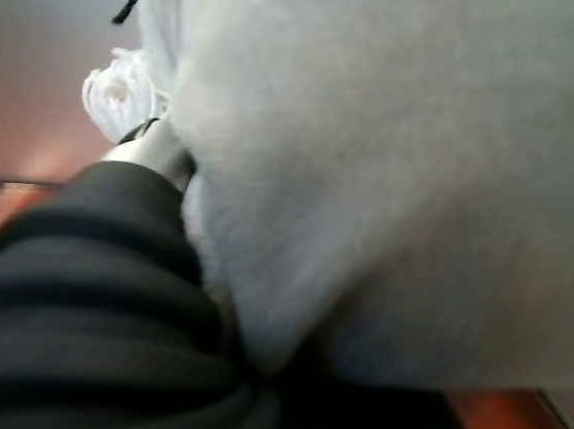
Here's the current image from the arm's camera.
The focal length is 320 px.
**What's the distance to the spot near column 399, row 172 from the camera position in inches?**
Roughly 2.4 in.

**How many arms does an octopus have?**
An octopus has eight arms.

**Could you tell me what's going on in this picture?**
It's a blurry close-up of a large piece of gray fabric, with a black ribbed object at the lower left, a white stringy bundle behind it, and a reddish surface in the background.

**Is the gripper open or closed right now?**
I can't tell, because its fingers aren't clearly visible.

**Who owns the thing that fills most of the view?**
Can't tell from the photo.

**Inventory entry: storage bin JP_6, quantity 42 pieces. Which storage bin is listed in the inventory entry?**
The storage bin listed is JP_6.

